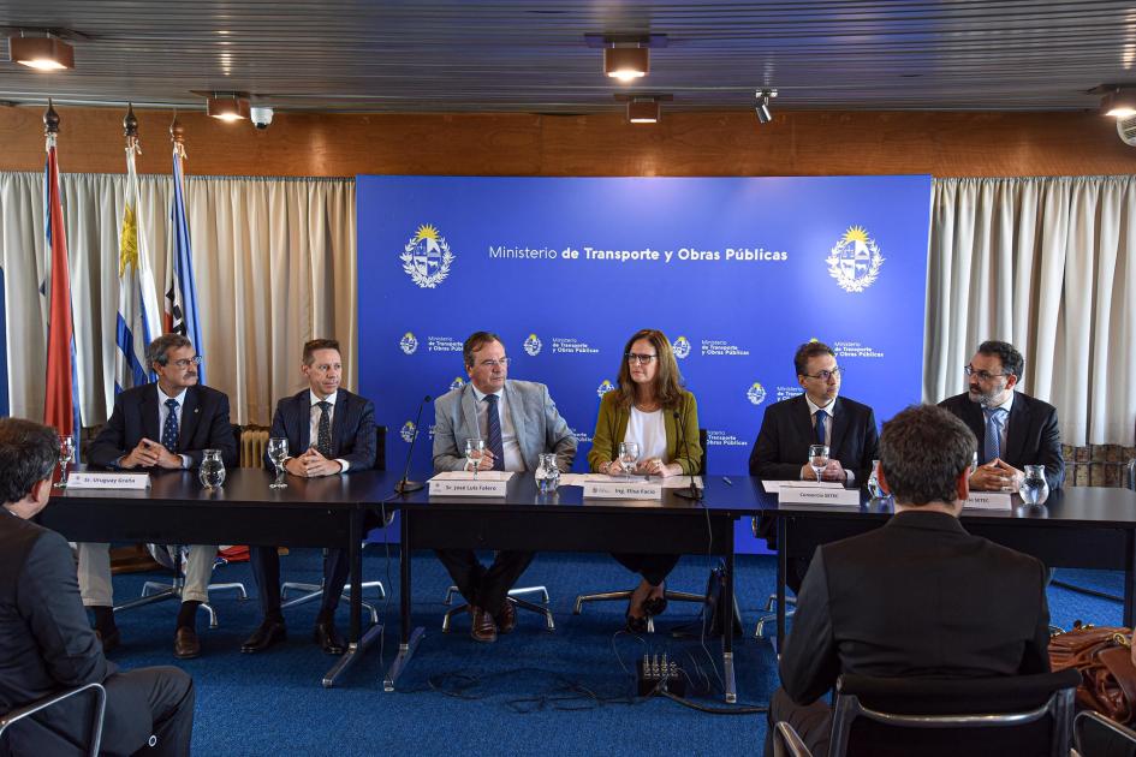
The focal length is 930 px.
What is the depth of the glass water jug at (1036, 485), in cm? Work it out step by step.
Endpoints: (1036, 465), (1035, 506)
Physical size ~ 15.4 cm
Size in the image = sqrt((1036 - 1035)**2 + (506 - 465)**2) = 41 px
Depth = focal length * physical size / size in the image = 930 * 15.4 / 41 = 349.3 cm
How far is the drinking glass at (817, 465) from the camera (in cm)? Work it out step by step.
Endpoints: (818, 444), (818, 481)
Physical size ~ 14.9 cm
Size in the image = 481 - 444 = 37 px
Depth = focal length * physical size / size in the image = 930 * 14.9 / 37 = 374.5 cm
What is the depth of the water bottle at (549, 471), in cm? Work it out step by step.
Endpoints: (547, 453), (547, 493)
Physical size ~ 15.7 cm
Size in the image = 493 - 453 = 40 px
Depth = focal length * physical size / size in the image = 930 * 15.7 / 40 = 365.0 cm
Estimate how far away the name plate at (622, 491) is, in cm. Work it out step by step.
Endpoints: (582, 491), (662, 491)
Physical size ~ 30.7 cm
Size in the image = 662 - 582 = 80 px
Depth = focal length * physical size / size in the image = 930 * 30.7 / 80 = 356.9 cm
